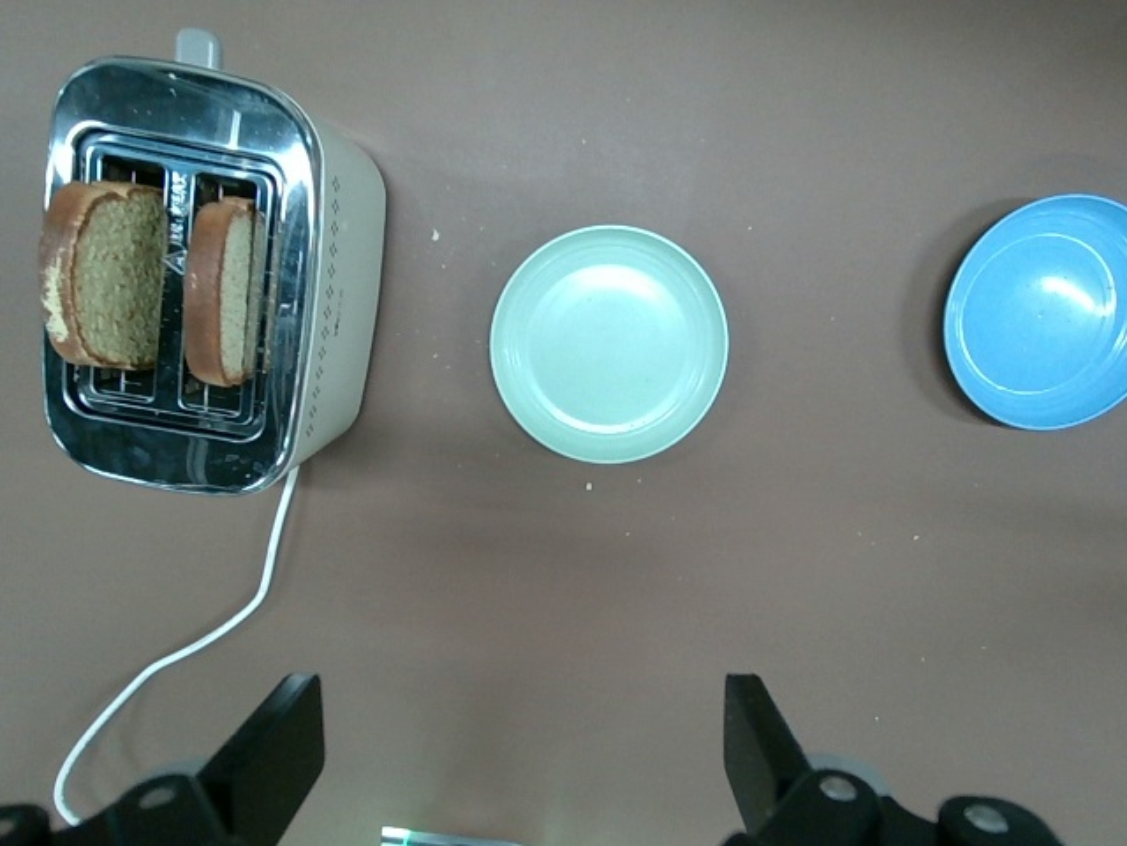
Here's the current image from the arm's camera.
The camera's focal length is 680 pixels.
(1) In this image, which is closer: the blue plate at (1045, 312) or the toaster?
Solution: the toaster
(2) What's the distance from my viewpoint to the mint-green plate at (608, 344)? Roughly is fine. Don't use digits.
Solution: five hundred eighty-seven millimetres
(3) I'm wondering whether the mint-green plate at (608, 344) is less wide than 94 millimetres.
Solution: no
